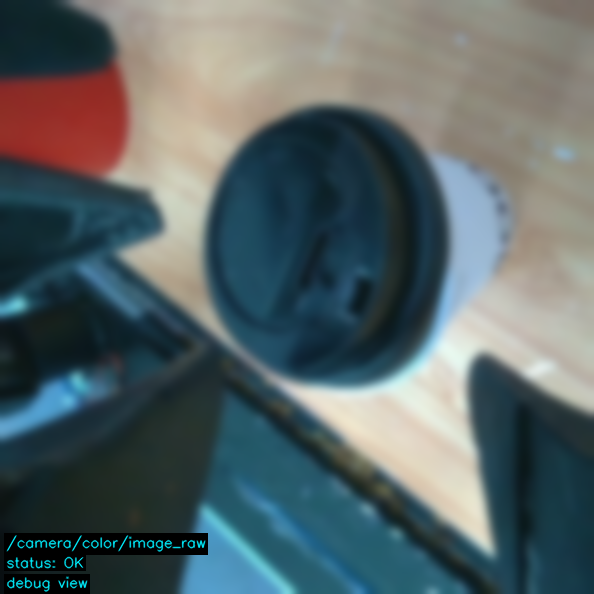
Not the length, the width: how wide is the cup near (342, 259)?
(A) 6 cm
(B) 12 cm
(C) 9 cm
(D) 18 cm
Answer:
(C)
